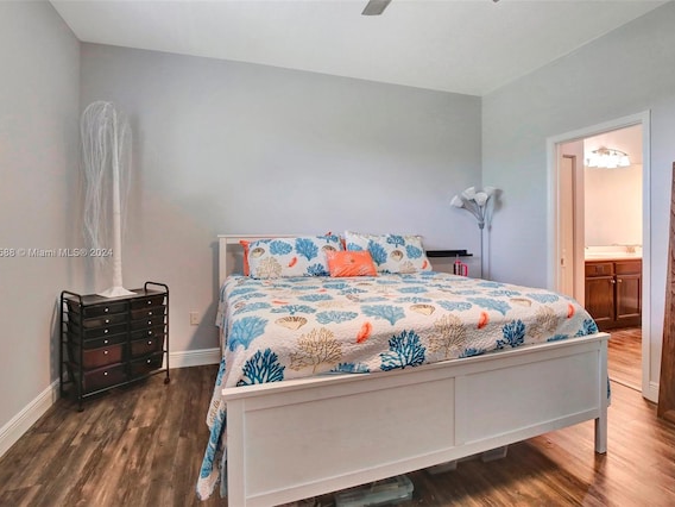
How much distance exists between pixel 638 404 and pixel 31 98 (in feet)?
14.1

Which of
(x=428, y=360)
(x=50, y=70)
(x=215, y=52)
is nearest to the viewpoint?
(x=428, y=360)

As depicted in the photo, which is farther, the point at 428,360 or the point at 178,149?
the point at 178,149

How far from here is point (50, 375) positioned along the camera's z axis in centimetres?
239

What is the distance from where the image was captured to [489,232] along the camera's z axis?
4041 mm

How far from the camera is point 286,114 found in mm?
3386

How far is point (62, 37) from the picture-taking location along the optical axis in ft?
8.47

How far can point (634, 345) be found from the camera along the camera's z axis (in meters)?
3.55

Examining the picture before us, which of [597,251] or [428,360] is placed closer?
[428,360]

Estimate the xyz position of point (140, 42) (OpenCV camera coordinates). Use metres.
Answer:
(-1.58, -1.69, 2.90)

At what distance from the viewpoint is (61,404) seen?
240 cm

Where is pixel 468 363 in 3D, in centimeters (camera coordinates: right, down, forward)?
(56, 47, 152)

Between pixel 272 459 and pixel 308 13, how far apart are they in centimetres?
270

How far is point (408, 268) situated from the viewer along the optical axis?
3154mm

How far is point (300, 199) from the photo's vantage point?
343cm

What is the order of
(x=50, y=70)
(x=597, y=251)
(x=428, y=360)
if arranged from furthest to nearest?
1. (x=597, y=251)
2. (x=50, y=70)
3. (x=428, y=360)

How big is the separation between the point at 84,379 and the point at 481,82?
14.0 feet

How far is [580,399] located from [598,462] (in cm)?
30

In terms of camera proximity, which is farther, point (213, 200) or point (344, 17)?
point (213, 200)

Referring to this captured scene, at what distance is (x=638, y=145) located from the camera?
4450mm

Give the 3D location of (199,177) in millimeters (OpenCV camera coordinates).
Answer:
(-1204, -658, 3147)

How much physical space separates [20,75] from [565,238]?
469cm

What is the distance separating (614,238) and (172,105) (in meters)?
5.66
